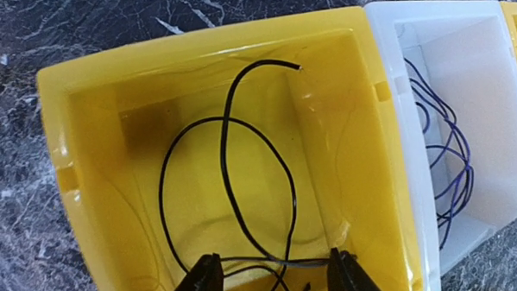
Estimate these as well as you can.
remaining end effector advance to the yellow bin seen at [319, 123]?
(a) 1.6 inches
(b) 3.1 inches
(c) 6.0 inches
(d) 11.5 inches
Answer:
b
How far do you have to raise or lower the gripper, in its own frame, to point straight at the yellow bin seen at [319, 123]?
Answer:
0.6 inches up
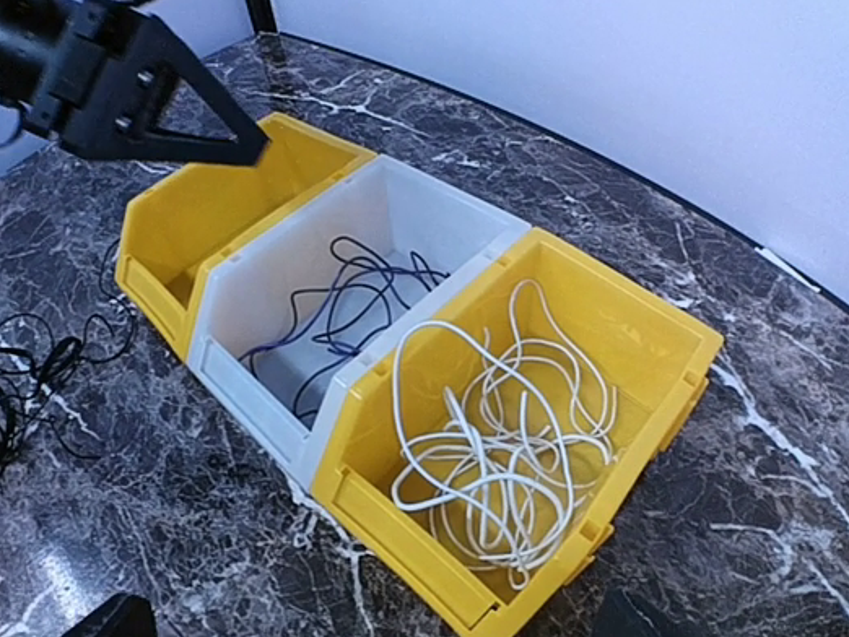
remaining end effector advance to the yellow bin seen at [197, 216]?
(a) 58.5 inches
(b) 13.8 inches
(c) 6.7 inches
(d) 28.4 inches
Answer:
b
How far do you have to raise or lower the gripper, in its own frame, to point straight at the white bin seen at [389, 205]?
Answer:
0.6 inches up
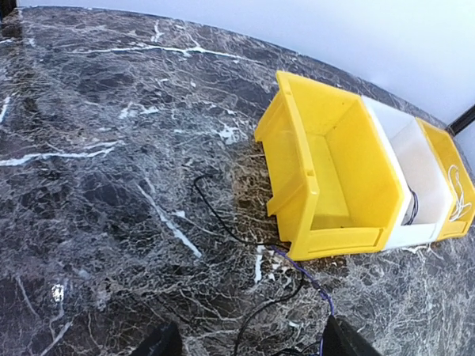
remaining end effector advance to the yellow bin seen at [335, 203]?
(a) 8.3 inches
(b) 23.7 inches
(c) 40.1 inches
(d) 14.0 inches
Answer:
a
